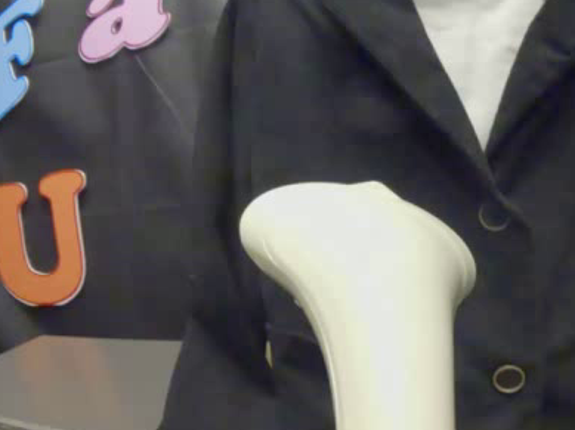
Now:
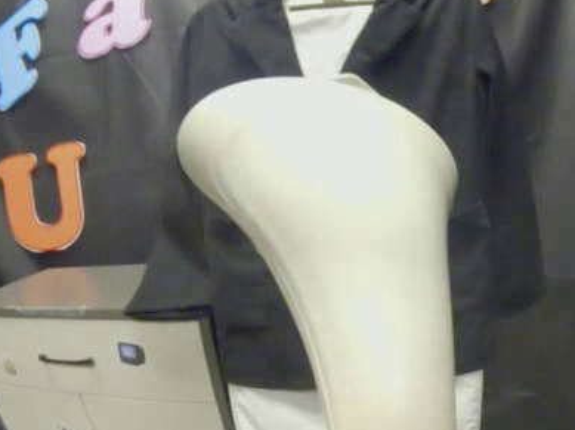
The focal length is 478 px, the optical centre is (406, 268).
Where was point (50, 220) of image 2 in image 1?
[46, 268]
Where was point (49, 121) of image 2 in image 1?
[43, 144]
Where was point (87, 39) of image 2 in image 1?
[91, 38]
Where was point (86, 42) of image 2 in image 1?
[89, 42]
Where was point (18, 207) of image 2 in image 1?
[7, 249]
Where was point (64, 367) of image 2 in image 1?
out of view
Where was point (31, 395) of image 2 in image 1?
out of view
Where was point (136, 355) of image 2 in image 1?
out of view
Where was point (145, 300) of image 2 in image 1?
out of view
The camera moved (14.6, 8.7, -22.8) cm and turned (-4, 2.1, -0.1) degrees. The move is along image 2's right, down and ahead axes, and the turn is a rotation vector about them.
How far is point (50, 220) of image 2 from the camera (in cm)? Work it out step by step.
In image 1: (46, 268)
Lens distortion: too large to triangulate
Depth ≈ 93.7 cm
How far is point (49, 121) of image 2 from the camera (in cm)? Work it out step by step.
In image 1: (43, 144)
Lens distortion: too large to triangulate
Depth ≈ 87.3 cm
